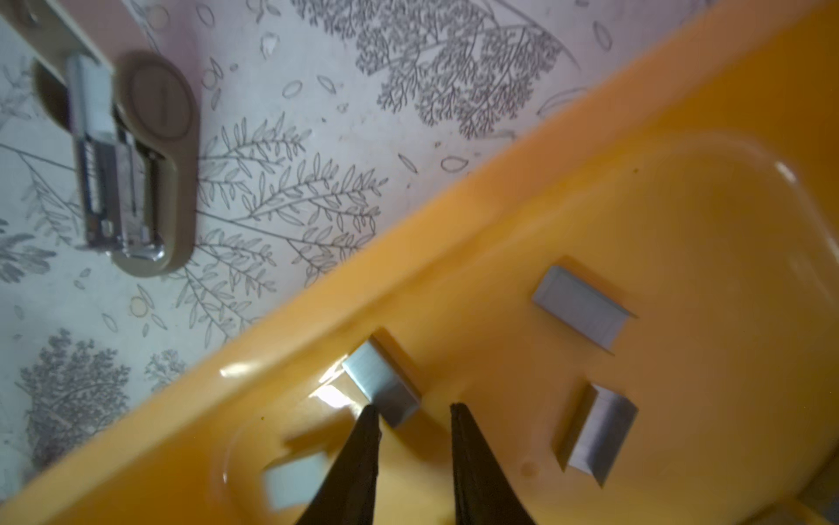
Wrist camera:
Query: How far left or right of the fingertips is the yellow tray near (674,188), in inches? Count right as positive.
Result: 3.1
Query: Compared with the jaws, is the small beige stapler near (115,93) on the left or the right?
Result: left
Query: Vertical misalignment, gripper frame, to the small beige stapler near (115,93): how much and which way, in inches? Positive means down.
Result: -3.5
Query: how much further does the gripper need to advance to be level with the yellow tray near (674,188)
Give it in inches.
Result: 0.9
